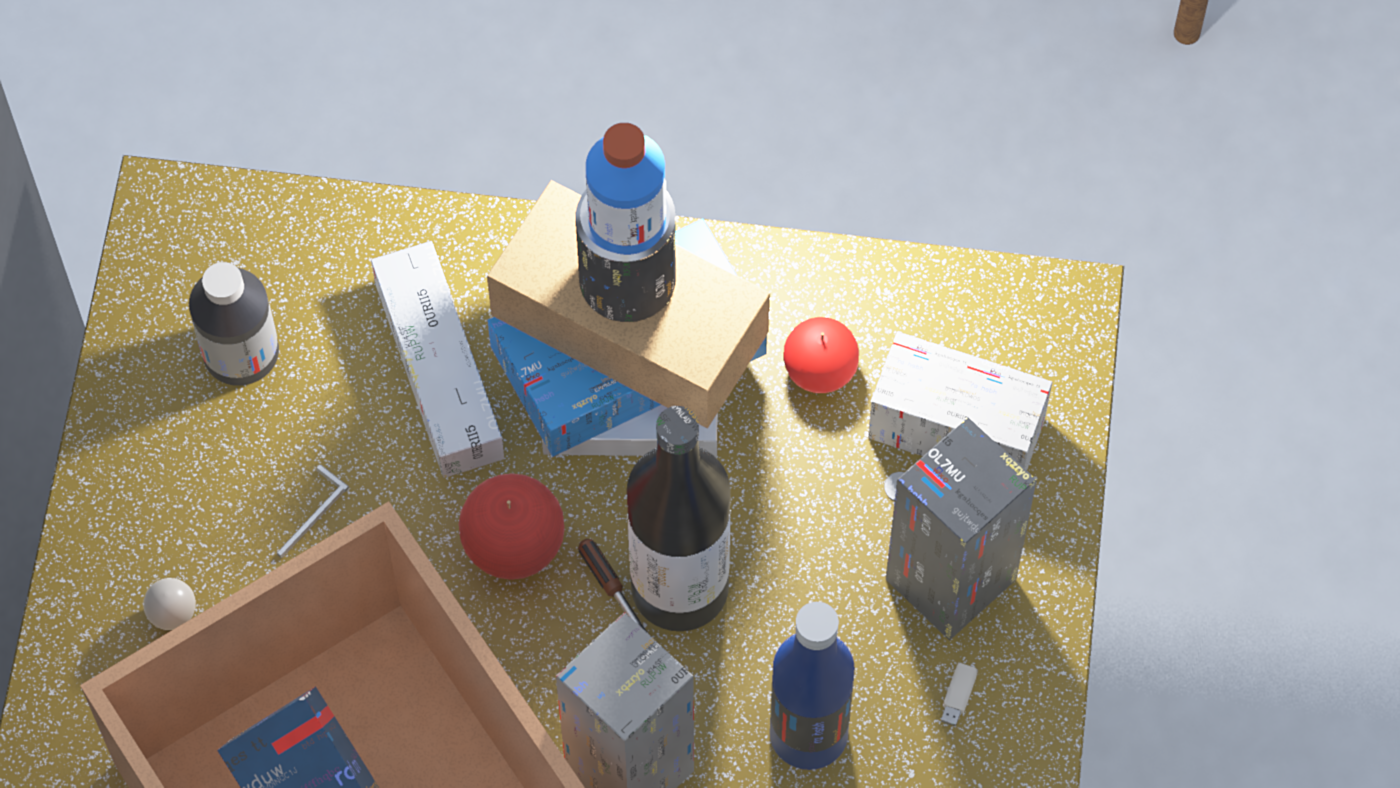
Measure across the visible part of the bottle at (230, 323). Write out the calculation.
Actual size ≈ 6.0 cm
Edge pixels: (196, 332), (271, 314)
Apparent size = sqrt((271 - 196)^2 + (332 - 314)^2) = 77 px
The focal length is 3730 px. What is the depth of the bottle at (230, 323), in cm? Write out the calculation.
Depth = focal length * actual size / apparent size = 3730 * 6.0 / 77 = 290.6 cm
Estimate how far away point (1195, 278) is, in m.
3.724
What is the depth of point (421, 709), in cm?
284.9
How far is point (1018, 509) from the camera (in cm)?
274.3
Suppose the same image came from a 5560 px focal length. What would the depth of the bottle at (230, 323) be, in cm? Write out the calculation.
Depth = focal length * actual size / apparent size = 5560 * 6.0 / 77 = 433.2 cm
